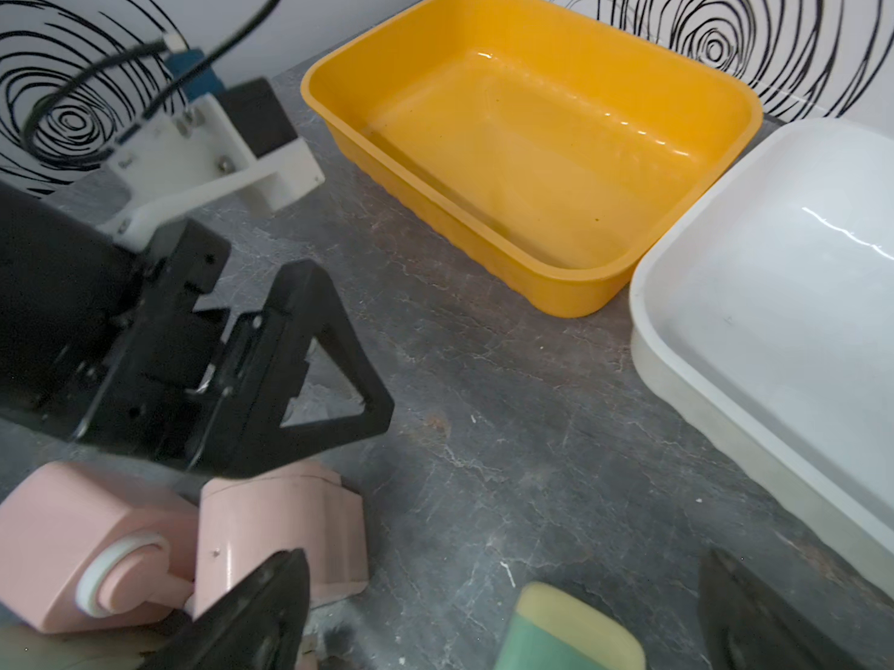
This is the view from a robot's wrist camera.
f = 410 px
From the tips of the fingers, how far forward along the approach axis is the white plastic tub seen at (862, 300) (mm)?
approximately 220 millimeters

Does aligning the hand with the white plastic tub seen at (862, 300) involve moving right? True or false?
true

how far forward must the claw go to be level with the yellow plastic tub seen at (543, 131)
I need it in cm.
approximately 40.0 centimeters

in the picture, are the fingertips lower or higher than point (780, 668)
higher

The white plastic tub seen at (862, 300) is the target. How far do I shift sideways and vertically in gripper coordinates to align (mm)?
266 millimeters to the right, 23 millimeters down

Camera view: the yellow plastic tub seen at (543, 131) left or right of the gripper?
right

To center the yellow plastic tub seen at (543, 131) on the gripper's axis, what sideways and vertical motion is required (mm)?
40 millimeters to the right, 79 millimeters up

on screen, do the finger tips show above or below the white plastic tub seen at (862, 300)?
below

